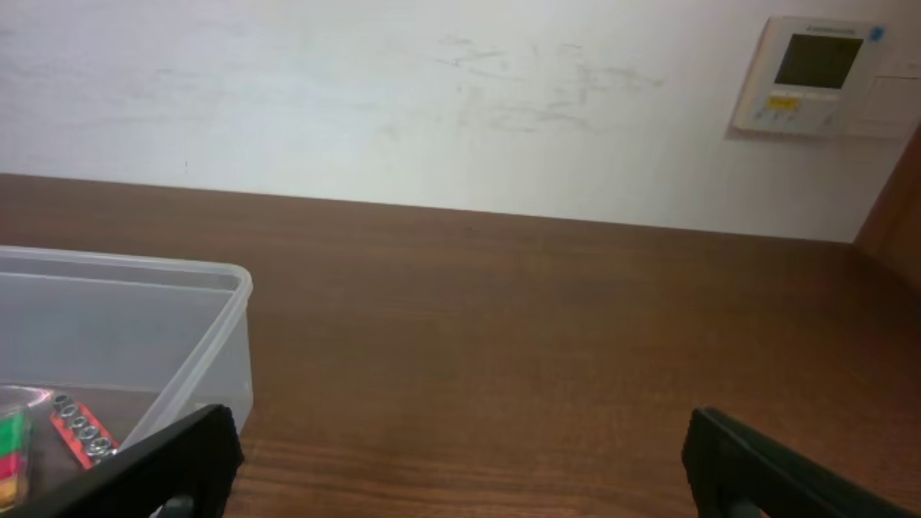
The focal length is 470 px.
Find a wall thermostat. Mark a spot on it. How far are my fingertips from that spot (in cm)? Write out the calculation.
Where the fingertips would meet: pixel (455, 428), depth ~ 9.5 cm
Wall thermostat: pixel (816, 58), depth ~ 52.9 cm
Ahead = object depth - fingertip depth = 52.9 - 9.5 = 43.4 cm
Right of the fingertips ~ 41.3 cm
Down from the fingertips ~ -26.3 cm
Distance = sqrt(ahead**2 + right**2 + down**2) = sqrt(43.4**2 + 41.3**2 + (-26.3)**2) = 65.4 cm
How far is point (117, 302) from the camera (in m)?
0.279
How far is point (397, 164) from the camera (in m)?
0.604
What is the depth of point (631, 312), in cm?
45.2
